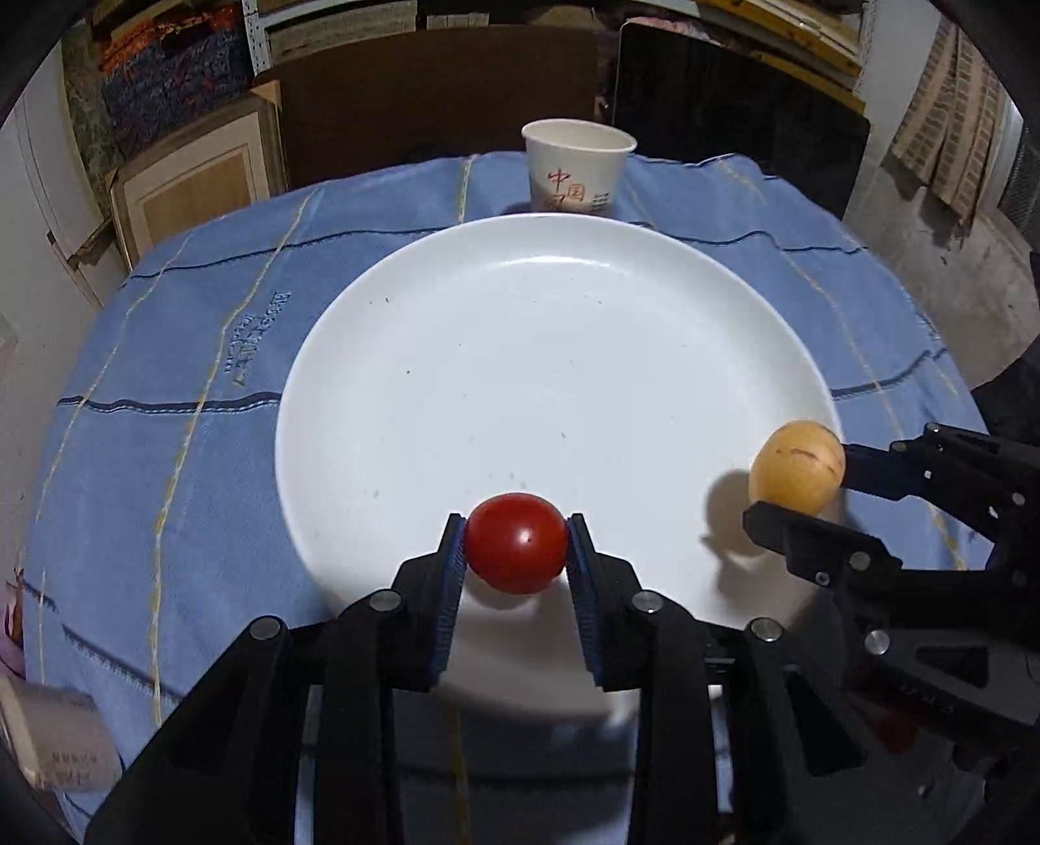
(1) In a depth visualization where nearer surfaces are drawn brighter, which would appear darker, the red tomato near (514, 541) or the paper cup?
[A] the red tomato
[B] the paper cup
Solution: B
(2) Dragging both straight at the camera, does the red tomato near (514, 541) reach it before the paper cup?
[A] yes
[B] no
Solution: A
